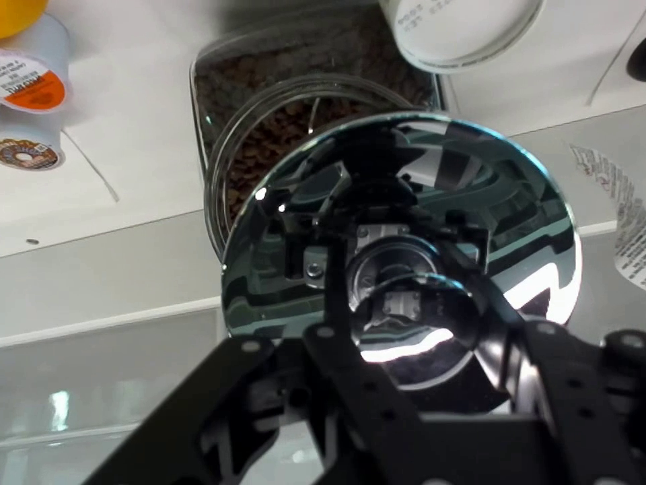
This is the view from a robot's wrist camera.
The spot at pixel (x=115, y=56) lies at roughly three hundred thirty-two millimetres from the camera.
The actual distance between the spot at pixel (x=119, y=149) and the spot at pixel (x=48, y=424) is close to two hundred seventy-three millimetres.
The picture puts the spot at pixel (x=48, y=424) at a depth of four hundred sixty-eight millimetres.
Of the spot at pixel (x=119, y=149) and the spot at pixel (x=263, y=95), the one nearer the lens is the spot at pixel (x=263, y=95).
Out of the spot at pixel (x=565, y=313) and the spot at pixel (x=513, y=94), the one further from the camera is the spot at pixel (x=513, y=94).
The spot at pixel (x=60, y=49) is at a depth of two hundred ninety-five millimetres.
